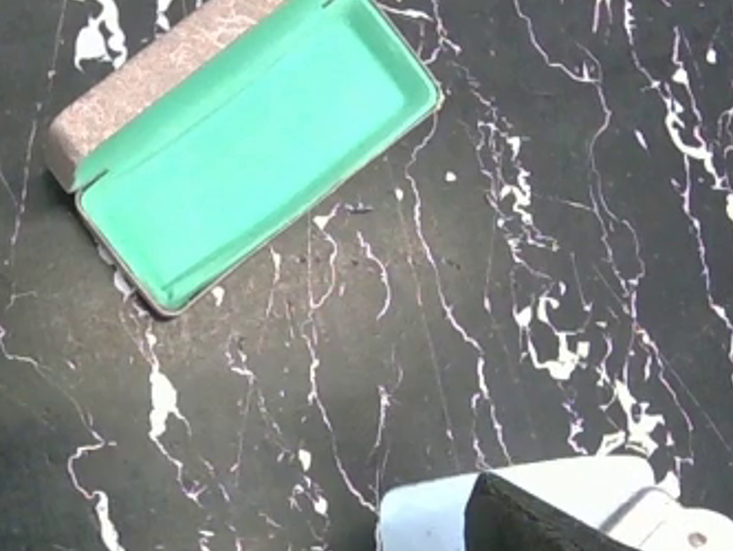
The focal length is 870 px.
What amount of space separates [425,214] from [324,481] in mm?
131

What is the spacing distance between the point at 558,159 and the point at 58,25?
0.784ft

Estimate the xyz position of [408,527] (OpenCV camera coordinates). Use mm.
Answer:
(19, 115, 391)

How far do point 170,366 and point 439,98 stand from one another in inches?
6.86

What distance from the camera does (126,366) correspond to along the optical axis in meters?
0.36

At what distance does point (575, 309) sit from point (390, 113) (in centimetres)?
12.8

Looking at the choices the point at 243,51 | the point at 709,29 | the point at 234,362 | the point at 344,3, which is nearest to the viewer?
the point at 243,51

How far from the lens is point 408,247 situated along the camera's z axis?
40.9 cm

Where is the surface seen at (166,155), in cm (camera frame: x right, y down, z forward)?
(-8.7, -5.2, 37.4)

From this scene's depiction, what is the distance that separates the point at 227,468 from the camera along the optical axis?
367mm

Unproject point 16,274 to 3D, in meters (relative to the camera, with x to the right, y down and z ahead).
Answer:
(-0.146, -0.001, 0.348)

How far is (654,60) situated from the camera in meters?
0.47

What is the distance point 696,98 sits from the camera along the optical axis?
1.544 feet

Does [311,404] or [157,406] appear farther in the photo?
[311,404]

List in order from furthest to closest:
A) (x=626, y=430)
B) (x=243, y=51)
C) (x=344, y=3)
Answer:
(x=626, y=430) > (x=344, y=3) > (x=243, y=51)

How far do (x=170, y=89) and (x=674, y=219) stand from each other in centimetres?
27.2

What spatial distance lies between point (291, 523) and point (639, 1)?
0.31 meters

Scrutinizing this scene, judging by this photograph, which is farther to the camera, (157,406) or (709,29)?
(709,29)

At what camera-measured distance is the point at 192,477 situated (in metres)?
0.36

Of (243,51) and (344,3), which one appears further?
(344,3)

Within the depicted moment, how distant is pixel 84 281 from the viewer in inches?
14.05

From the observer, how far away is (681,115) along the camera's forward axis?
46.6cm

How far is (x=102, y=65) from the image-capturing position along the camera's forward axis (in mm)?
372
